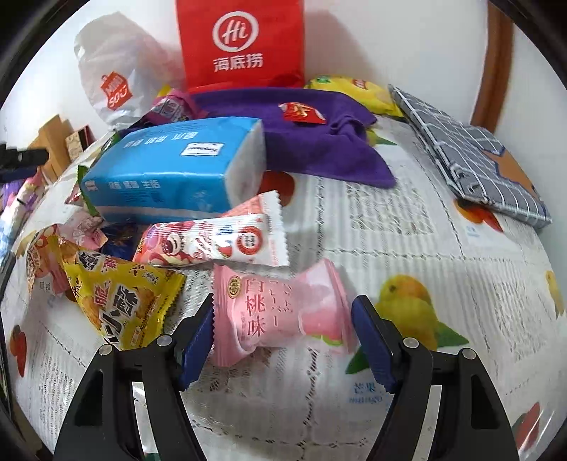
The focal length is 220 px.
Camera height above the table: 11.4 centimetres.
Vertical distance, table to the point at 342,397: 0.0 centimetres.
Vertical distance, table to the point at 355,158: 2.3 centimetres.
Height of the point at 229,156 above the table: 5.4 centimetres.
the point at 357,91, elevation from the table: 4.5 centimetres.
